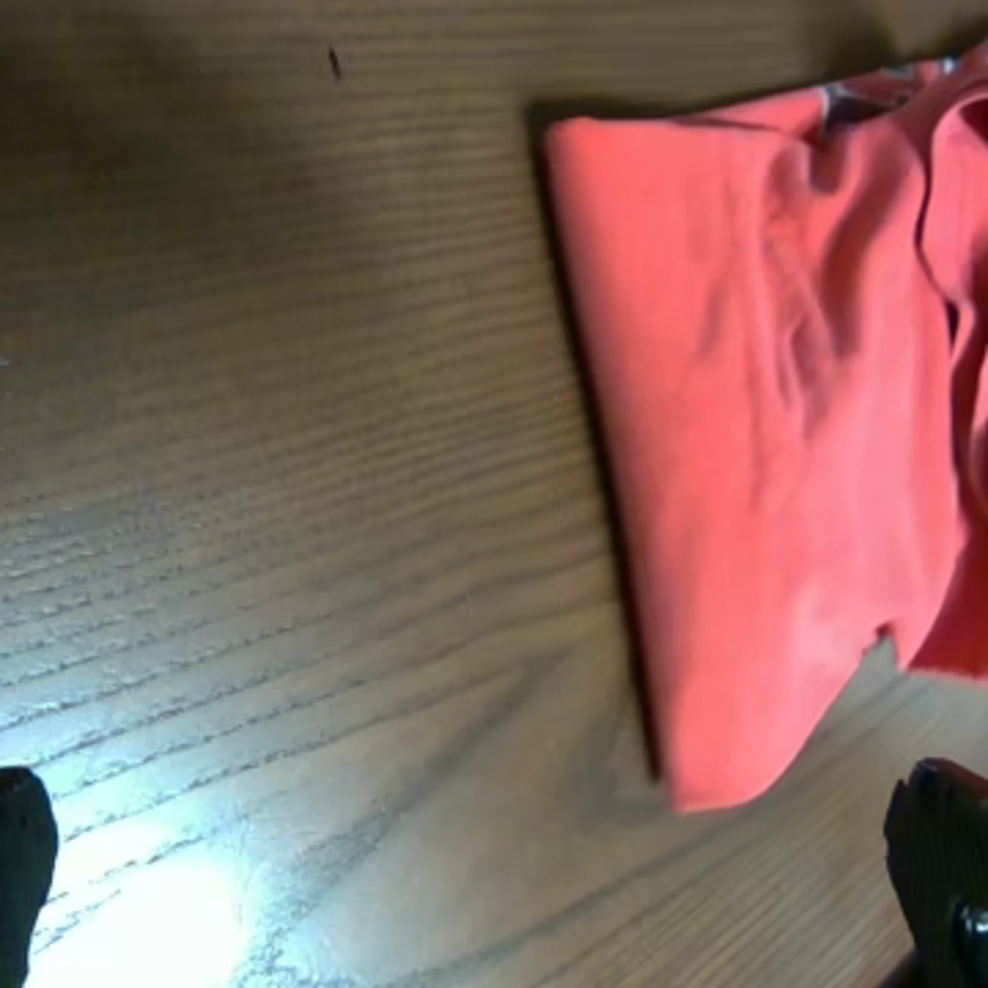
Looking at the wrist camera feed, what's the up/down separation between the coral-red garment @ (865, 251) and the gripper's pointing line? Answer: 0.025 metres up.
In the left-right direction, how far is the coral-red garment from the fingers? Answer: 0.109 metres to the right.
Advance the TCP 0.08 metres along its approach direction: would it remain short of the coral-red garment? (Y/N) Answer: Y.
